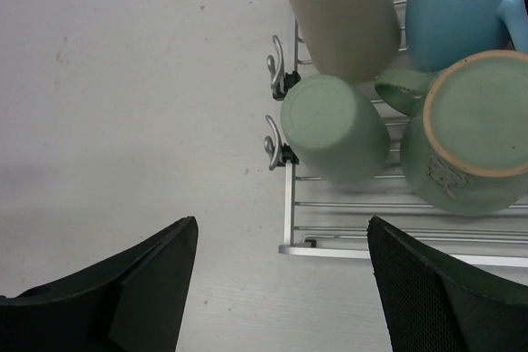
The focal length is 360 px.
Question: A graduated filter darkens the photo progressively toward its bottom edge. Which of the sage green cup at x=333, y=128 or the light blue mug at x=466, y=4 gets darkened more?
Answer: The sage green cup.

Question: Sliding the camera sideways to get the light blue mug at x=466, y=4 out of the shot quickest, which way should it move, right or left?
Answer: Left.

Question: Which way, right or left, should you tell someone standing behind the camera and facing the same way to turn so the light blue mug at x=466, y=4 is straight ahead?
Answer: Right.

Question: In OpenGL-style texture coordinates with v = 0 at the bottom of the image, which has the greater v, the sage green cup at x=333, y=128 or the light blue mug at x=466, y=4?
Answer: The light blue mug.

